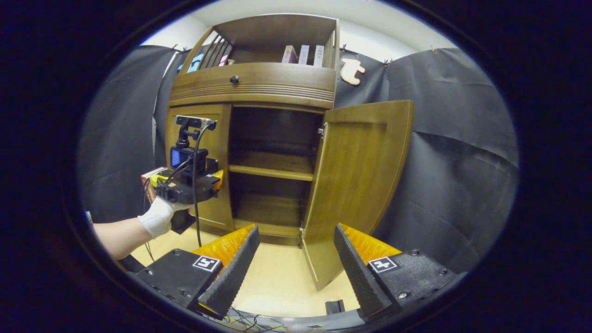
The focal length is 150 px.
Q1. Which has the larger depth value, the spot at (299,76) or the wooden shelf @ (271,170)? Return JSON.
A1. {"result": "wooden shelf @ (271,170)"}

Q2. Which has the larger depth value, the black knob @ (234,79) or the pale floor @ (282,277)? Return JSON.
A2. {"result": "pale floor"}

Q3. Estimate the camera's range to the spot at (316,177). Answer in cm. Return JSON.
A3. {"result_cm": 44.1}

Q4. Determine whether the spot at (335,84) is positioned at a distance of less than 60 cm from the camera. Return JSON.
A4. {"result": true}

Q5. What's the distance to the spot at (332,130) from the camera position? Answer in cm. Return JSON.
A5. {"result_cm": 34.6}

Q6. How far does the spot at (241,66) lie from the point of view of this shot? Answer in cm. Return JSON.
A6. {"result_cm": 31.3}

